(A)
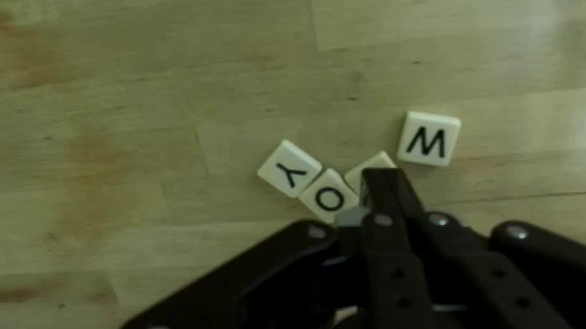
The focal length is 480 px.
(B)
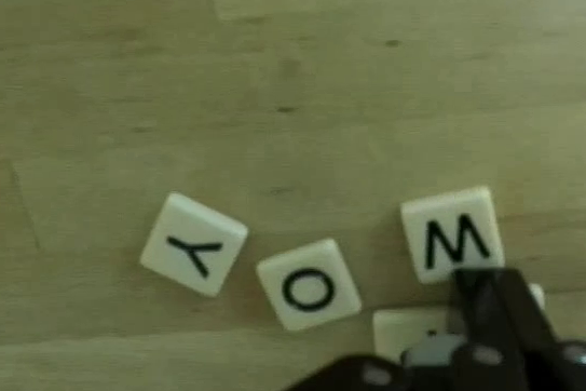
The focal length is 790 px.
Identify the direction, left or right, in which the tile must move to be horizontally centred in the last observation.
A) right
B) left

A)

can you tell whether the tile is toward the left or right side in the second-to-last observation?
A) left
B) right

B)

